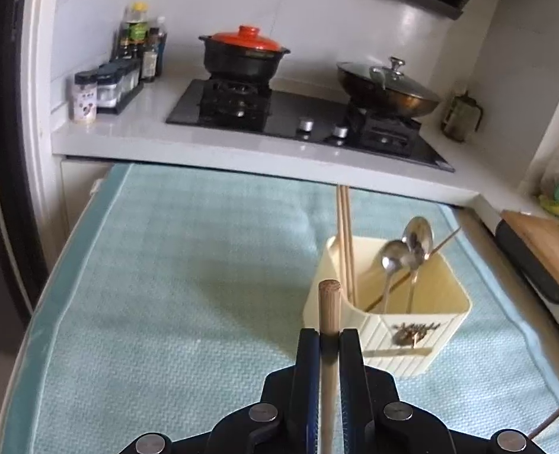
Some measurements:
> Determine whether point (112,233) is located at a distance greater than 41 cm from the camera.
yes
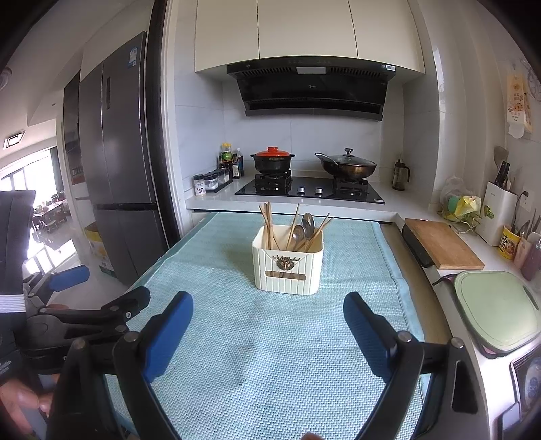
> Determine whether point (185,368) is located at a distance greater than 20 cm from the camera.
yes
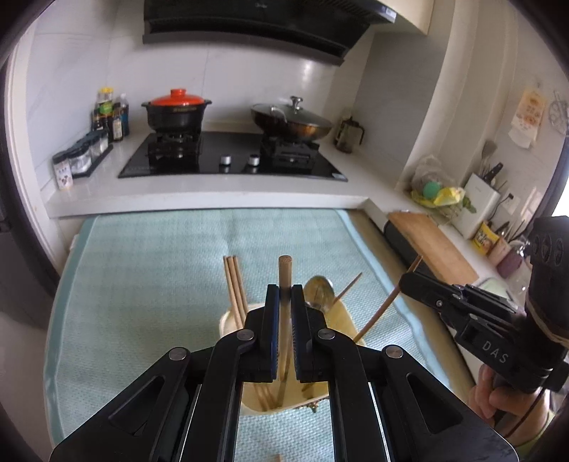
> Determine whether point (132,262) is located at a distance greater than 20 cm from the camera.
yes
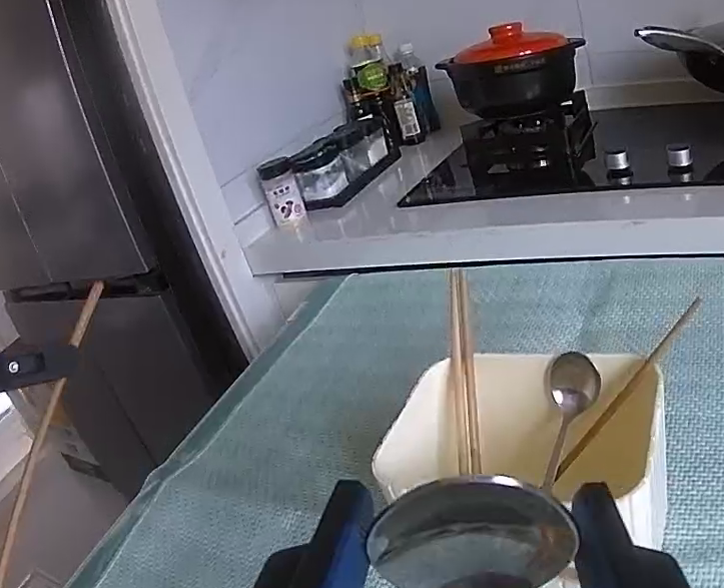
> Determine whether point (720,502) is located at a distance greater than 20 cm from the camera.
yes
